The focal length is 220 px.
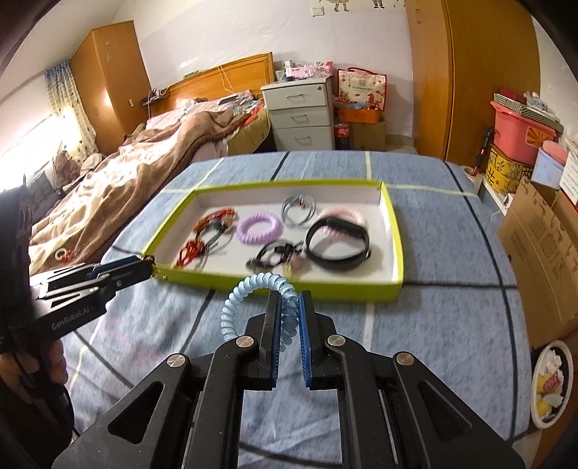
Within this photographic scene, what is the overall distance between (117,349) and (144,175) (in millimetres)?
672

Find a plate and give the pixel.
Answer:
(551,382)

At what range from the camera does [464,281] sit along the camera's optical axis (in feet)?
0.550

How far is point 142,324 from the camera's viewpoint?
0.199 metres

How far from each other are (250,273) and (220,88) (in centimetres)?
191.0

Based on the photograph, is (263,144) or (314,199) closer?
(314,199)

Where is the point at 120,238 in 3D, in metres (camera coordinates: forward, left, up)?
(0.320, 0.303, 0.007)

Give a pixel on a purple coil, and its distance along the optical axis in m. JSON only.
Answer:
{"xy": [258, 228], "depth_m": 0.272}

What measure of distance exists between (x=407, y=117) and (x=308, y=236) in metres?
1.735

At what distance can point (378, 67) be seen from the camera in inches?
44.77

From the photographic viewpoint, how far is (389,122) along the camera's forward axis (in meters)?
1.429

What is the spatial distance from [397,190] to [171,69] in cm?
241.6

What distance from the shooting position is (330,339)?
7.7 cm

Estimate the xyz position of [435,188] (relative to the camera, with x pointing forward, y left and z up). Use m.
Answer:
(0.274, -0.221, 0.081)

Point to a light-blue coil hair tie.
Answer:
[248,289]

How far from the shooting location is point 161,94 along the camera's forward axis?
1.581 metres

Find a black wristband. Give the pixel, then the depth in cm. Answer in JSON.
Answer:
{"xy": [338, 249], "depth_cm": 22.8}

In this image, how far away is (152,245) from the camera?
24.3cm

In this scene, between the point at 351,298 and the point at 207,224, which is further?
the point at 207,224

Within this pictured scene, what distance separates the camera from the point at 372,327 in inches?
6.49

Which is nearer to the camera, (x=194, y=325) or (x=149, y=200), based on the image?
(x=194, y=325)
